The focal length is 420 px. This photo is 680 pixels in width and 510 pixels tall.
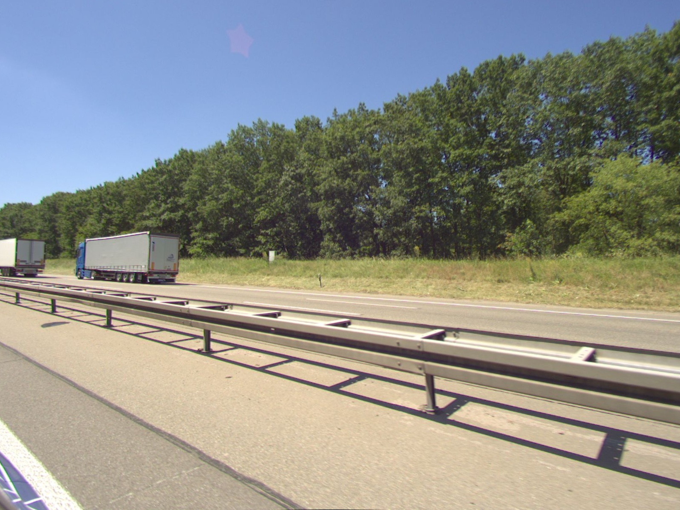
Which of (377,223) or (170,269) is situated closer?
(170,269)

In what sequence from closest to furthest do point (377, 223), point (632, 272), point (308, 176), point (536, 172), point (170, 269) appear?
point (632, 272) → point (170, 269) → point (536, 172) → point (377, 223) → point (308, 176)

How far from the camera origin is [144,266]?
109 feet

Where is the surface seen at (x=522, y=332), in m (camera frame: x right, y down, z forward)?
(4.39, 1.81, 10.29)

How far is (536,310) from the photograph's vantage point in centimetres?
1741

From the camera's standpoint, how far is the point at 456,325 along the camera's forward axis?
11191 mm

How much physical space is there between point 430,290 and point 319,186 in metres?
31.8

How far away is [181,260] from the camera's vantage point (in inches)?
1295

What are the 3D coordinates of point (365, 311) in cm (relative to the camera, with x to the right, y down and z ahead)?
(90, 194, 1505)

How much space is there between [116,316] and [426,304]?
1310 centimetres

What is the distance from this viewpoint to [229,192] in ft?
194

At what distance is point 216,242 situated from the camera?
228 feet

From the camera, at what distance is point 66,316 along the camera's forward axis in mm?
11490

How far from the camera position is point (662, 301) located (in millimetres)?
18564

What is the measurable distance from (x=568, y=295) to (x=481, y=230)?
21002 mm

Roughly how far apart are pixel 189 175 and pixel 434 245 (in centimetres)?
4677

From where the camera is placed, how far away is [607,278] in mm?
21094

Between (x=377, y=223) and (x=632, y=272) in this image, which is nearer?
(x=632, y=272)

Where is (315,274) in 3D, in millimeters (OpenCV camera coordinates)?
(-1993, 1535, 33824)

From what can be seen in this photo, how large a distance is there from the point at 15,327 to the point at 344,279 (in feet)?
75.6

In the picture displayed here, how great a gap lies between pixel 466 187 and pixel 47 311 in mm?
34579

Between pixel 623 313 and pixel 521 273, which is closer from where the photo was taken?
pixel 623 313

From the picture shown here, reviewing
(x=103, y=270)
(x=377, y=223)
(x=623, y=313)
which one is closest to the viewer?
(x=623, y=313)
